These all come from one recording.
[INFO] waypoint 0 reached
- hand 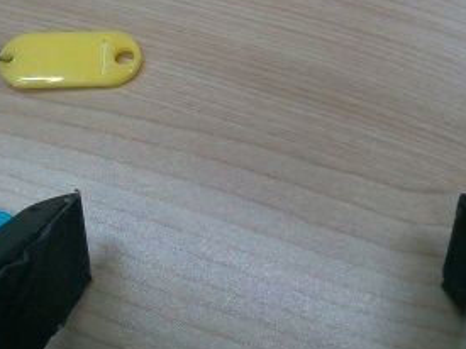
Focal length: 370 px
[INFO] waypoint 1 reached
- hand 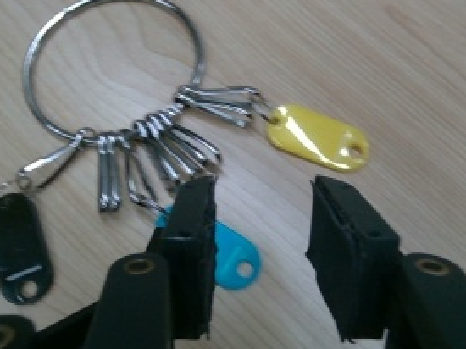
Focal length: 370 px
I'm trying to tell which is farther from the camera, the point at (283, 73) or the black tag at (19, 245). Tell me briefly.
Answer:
The farther one is the point at (283, 73).
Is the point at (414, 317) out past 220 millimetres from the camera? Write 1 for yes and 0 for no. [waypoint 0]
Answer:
0
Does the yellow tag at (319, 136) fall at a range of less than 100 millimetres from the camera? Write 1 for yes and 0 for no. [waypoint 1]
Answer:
0
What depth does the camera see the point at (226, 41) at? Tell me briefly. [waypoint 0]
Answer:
136 millimetres or so.
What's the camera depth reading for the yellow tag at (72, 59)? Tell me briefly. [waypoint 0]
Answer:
125 millimetres.
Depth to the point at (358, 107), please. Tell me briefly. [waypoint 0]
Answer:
Roughly 122 millimetres from the viewpoint.
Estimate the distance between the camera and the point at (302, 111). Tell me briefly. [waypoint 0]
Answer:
About 121 millimetres.
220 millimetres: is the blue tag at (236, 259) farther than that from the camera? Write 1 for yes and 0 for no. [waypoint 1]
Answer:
0
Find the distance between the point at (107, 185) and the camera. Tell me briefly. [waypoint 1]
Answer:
Maybe 161 millimetres.
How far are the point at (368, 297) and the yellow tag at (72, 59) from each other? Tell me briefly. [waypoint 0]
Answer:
Roughly 118 millimetres.
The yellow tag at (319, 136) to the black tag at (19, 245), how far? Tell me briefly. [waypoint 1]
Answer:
Estimated: 136 millimetres.
